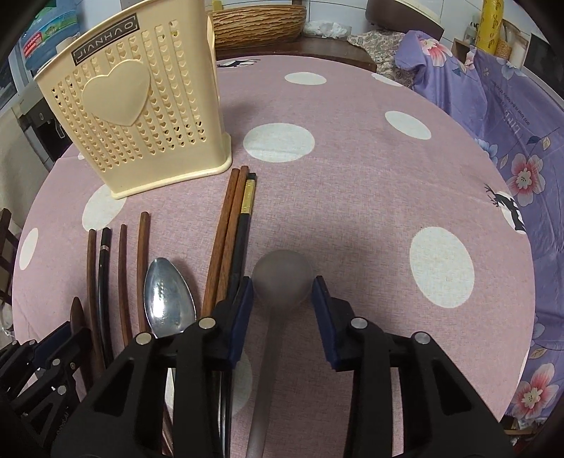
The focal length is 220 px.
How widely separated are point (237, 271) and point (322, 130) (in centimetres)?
16.9

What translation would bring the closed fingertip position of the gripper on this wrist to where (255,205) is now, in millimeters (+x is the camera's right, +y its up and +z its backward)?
(-21, 53, -31)

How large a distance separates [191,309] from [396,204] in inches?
6.60

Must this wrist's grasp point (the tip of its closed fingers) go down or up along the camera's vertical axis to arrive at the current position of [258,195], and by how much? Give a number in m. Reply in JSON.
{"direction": "up", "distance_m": 0.061}

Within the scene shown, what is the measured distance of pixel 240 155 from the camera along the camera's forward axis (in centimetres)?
19.1

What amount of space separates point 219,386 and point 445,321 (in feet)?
0.49

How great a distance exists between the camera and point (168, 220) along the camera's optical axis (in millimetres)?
154

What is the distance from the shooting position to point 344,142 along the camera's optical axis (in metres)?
0.20

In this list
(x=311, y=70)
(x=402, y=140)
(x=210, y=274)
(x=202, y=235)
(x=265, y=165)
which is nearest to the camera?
(x=210, y=274)

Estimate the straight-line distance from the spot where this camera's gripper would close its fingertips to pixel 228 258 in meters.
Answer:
0.04

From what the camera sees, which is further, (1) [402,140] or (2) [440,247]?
(1) [402,140]

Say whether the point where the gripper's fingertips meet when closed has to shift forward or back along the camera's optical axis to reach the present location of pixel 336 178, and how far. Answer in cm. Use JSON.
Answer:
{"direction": "forward", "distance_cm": 4.5}

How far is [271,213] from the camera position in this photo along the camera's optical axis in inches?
6.14

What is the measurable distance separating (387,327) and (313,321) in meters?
0.05

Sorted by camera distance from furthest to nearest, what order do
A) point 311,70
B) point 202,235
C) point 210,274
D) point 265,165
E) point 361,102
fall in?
point 311,70, point 361,102, point 265,165, point 202,235, point 210,274

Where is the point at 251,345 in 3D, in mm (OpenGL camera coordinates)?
(-18, -67, -109)

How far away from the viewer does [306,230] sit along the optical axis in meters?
0.15

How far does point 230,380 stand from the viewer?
9.5cm

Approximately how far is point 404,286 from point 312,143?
15.2 centimetres

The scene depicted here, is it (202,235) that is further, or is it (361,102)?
(361,102)

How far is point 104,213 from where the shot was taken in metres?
0.16

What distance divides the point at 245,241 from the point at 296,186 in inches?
2.41

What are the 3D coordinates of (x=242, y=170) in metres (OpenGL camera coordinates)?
(-0.033, 0.047, -0.172)

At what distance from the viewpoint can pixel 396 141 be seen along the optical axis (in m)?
0.21

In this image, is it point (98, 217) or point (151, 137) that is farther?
point (98, 217)

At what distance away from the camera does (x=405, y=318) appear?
0.372 ft

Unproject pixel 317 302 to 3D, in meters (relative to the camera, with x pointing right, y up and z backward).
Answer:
(0.017, -0.036, -0.100)
